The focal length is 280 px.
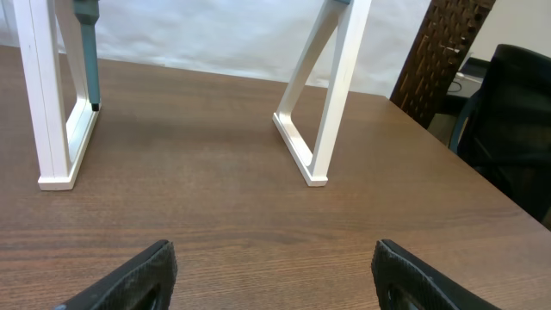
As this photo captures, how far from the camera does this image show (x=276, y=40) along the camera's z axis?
58.6 centimetres

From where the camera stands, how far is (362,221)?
331 mm

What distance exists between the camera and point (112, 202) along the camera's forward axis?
26.6 cm

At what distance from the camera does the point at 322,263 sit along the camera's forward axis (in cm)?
27.1

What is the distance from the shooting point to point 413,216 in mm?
362

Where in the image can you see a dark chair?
[516,129]

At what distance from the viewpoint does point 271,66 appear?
24.22 inches

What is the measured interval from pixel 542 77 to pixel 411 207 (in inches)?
19.68

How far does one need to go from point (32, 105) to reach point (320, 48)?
0.311 metres

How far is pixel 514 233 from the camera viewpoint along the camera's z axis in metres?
0.388

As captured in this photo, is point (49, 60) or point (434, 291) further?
point (49, 60)

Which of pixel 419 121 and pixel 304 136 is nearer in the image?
pixel 304 136

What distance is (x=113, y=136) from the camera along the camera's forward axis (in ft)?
1.126

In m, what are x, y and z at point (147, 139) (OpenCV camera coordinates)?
(-0.160, -0.022, 0.355)

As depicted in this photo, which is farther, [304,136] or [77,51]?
[304,136]

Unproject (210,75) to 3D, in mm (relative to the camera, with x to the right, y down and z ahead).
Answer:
(-126, -161, 559)

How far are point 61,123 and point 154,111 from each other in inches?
6.38

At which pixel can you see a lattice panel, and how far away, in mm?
(439, 52), 724 mm

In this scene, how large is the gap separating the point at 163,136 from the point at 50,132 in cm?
13.0
